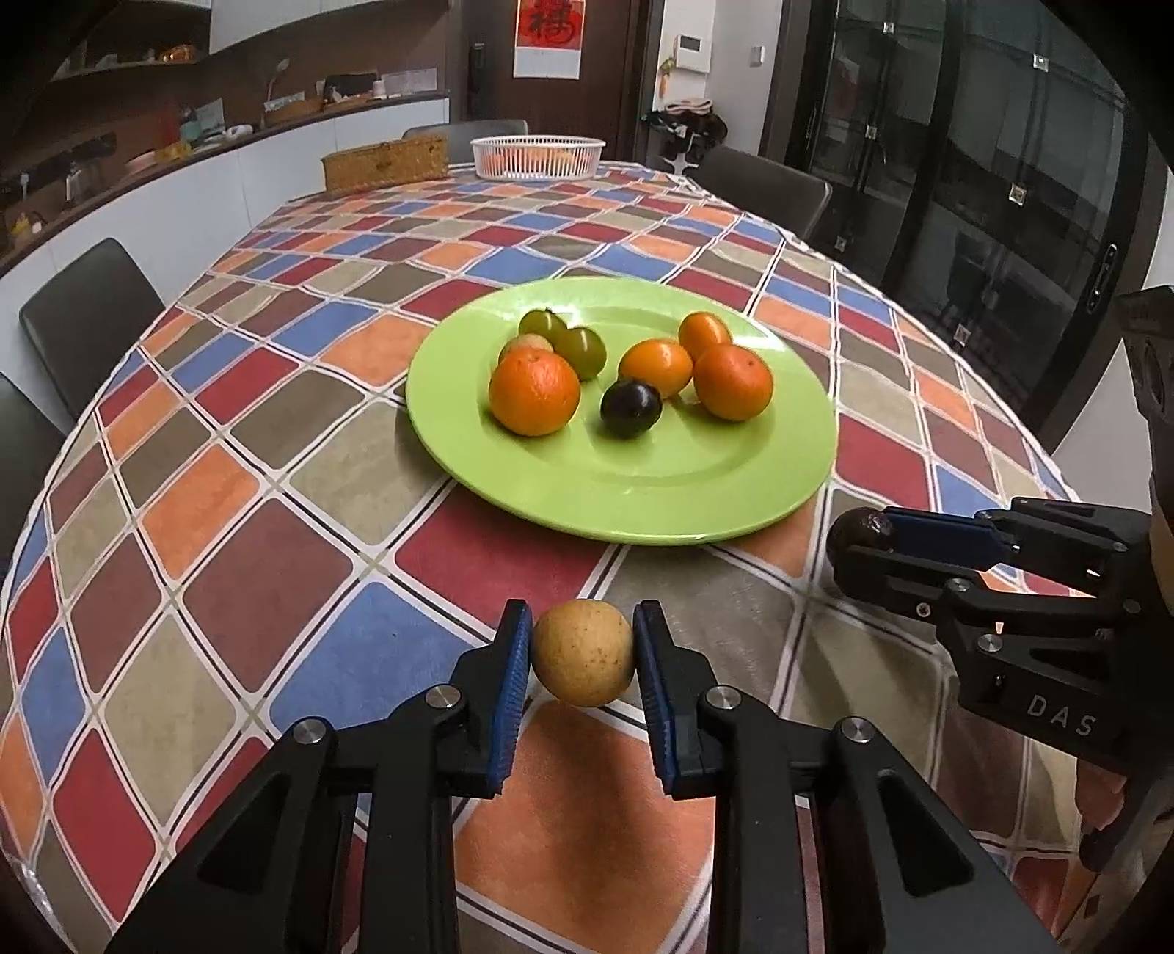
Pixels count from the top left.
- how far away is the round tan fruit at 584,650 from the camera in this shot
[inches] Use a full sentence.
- Relative to the camera, the round tan fruit at 584,650 sits at a depth of 4.0 inches.
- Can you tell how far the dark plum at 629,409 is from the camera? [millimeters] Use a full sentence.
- The distance between the lens and the dark plum at 629,409 is 192 millimeters.
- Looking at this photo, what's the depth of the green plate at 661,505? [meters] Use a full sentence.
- The z-distance from the camera to the green plate at 661,505 is 0.166 meters.
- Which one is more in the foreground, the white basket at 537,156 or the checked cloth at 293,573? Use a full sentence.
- For the white basket at 537,156 versus the checked cloth at 293,573, closer to the camera is the checked cloth.
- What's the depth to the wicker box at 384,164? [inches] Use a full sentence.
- The wicker box at 384,164 is at a depth of 24.9 inches.
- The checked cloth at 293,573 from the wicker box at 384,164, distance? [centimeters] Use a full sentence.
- distance from the checked cloth at 293,573 to the wicker box at 384,164 is roughly 87.2 centimeters
